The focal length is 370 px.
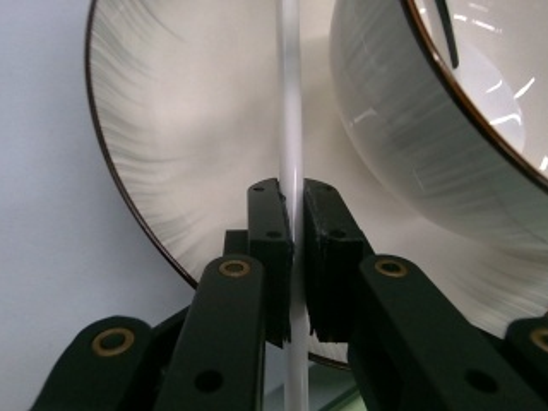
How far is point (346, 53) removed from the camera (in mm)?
93

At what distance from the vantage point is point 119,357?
0.177 feet

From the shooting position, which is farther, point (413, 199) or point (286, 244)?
point (413, 199)

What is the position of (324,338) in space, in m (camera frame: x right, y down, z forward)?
(0.011, 0.030, 0.083)

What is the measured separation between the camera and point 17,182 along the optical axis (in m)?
0.110

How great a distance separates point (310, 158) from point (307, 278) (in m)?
0.057

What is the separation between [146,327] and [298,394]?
0.050m

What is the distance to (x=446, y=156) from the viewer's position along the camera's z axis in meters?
0.080

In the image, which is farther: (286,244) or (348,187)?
(348,187)

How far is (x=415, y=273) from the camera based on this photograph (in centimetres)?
7.3

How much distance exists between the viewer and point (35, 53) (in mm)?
122

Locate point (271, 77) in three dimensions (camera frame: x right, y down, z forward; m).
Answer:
(-0.001, -0.048, 0.139)

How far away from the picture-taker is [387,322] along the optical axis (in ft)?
0.203

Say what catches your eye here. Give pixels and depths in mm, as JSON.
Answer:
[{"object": "saucer", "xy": [146, 154], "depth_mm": 107}]

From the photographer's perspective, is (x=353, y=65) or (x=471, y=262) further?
(x=471, y=262)

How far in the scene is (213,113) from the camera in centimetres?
12.8

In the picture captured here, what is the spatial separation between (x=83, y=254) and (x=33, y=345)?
2.8 centimetres

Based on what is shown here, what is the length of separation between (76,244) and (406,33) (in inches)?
4.11
